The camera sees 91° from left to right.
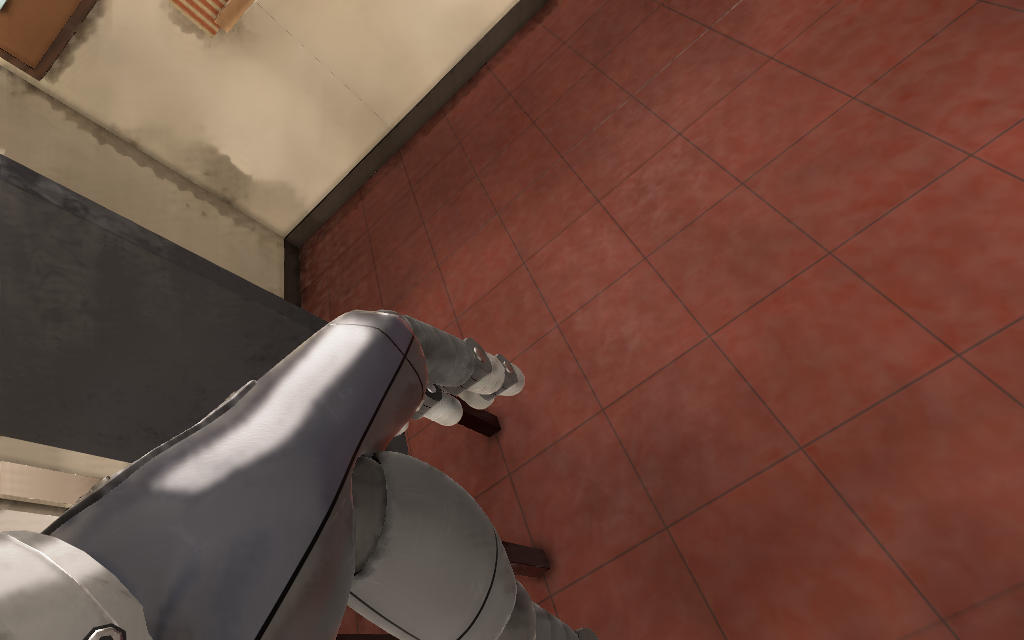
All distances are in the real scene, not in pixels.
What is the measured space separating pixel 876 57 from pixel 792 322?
71.2cm

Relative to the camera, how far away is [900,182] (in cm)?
103.6

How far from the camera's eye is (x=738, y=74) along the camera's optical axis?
1.429 m

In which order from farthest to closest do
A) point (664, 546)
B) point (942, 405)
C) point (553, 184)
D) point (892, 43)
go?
point (553, 184)
point (892, 43)
point (664, 546)
point (942, 405)

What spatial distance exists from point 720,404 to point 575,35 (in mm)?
1677

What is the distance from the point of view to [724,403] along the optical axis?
41.35 inches

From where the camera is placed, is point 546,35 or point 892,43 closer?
point 892,43

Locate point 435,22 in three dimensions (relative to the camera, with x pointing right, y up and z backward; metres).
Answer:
(-0.345, 1.340, -2.251)

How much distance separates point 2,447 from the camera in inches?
45.92

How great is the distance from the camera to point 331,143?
8.106 feet

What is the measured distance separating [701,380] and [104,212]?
1.114 metres

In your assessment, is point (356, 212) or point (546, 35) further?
point (356, 212)

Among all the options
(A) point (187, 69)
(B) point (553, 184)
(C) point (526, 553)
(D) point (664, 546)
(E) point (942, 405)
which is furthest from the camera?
(A) point (187, 69)

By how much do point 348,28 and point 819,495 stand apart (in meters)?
2.384

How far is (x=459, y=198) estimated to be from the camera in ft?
6.632

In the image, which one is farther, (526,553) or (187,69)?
(187,69)

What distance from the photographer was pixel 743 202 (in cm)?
123.6

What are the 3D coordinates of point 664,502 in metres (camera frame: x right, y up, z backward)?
(0.315, -0.378, -1.034)

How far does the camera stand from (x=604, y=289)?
137.4 centimetres

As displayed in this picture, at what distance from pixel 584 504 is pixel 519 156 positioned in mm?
1299

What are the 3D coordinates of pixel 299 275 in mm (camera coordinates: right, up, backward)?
(-1109, 232, -2608)

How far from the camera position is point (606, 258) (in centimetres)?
141.9

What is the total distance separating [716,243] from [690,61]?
2.343ft
